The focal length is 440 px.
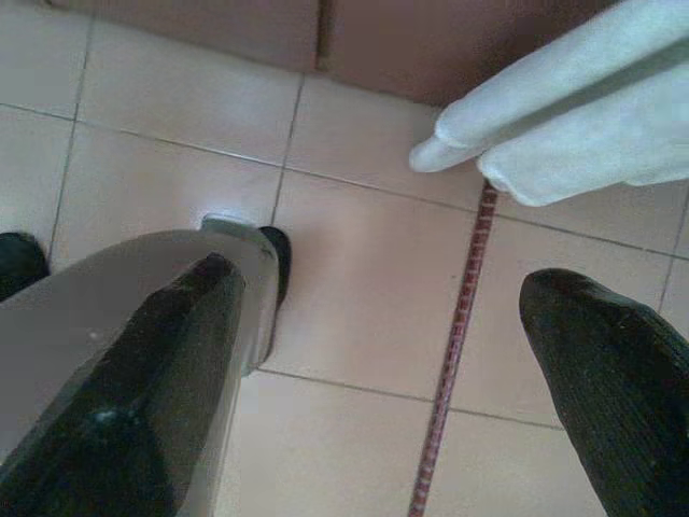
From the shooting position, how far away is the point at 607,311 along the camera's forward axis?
2.83 inches

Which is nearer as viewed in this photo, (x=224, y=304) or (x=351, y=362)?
(x=224, y=304)

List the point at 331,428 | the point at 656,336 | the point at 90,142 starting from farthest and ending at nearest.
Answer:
the point at 331,428 > the point at 90,142 > the point at 656,336

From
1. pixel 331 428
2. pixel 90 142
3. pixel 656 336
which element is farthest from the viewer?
pixel 331 428

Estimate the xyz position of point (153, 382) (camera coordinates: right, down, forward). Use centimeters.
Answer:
(-2.6, 1.8, 5.9)

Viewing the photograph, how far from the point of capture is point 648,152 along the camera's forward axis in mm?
226

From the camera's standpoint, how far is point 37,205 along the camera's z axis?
595 millimetres

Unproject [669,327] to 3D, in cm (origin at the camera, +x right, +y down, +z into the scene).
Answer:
(5.1, 1.2, 6.7)

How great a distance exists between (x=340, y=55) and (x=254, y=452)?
1.888ft

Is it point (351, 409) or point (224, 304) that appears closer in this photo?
point (224, 304)

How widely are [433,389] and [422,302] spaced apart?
140mm

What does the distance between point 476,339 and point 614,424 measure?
646mm

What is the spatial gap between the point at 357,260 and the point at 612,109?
1.470 feet

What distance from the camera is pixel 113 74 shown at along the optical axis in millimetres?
596

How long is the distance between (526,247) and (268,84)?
45.6 centimetres

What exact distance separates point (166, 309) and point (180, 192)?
0.589 metres

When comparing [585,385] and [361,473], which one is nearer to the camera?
[585,385]

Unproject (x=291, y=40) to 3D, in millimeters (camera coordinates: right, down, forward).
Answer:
(-61, -245, 497)

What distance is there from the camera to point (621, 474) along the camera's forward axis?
66 mm

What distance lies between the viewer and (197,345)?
7.3cm

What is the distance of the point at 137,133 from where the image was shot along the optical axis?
0.605m

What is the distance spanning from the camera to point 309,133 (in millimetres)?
631

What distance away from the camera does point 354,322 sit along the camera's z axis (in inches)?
26.07
